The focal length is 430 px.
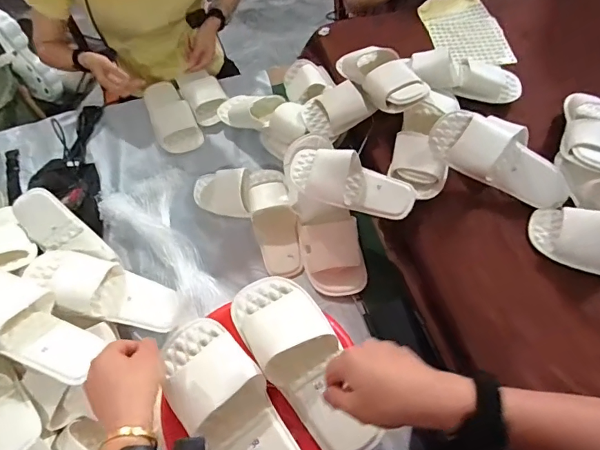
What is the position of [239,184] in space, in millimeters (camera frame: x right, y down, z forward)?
(-125, -84, 901)

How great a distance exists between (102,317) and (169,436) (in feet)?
1.081

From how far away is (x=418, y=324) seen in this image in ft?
2.709

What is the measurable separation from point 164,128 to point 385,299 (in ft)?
2.092

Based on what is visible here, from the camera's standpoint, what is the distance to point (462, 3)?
106.2 cm

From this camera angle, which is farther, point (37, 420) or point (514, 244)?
point (514, 244)

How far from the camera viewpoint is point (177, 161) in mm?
992

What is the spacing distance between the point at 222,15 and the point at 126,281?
2.338 ft

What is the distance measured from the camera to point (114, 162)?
982mm

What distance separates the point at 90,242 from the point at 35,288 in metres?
0.136

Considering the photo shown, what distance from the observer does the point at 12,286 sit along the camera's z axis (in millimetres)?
709

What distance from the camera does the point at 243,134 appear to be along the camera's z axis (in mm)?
1020

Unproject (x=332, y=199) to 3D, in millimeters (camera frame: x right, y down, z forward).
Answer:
(59, -46, 786)

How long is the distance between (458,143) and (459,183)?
0.248ft

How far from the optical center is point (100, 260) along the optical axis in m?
0.805

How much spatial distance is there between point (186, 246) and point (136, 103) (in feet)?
1.486

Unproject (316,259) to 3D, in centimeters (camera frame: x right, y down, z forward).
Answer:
(3.1, 6.7, 83.4)

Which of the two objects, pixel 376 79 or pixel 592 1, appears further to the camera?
pixel 592 1

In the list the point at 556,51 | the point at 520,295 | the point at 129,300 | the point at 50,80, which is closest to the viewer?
the point at 520,295

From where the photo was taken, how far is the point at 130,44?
3.839 ft

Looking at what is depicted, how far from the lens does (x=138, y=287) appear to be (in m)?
0.800

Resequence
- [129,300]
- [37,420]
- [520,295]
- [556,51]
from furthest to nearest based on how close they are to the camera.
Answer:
1. [556,51]
2. [129,300]
3. [520,295]
4. [37,420]
